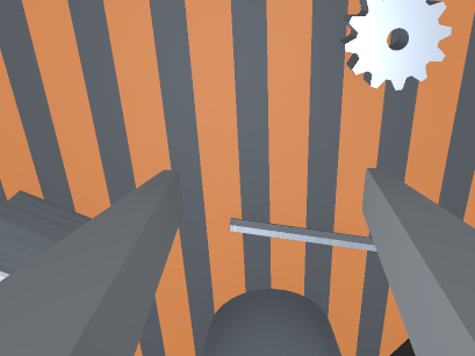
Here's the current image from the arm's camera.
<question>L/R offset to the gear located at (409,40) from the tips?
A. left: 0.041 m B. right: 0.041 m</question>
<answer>B.</answer>
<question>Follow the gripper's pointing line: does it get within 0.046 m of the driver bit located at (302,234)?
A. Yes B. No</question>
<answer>A.</answer>
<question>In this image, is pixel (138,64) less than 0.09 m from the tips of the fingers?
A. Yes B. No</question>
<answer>A.</answer>
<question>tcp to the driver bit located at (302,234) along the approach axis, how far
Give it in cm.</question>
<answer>1.0 cm</answer>
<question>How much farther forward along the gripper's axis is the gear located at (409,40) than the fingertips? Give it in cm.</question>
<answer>0.6 cm</answer>
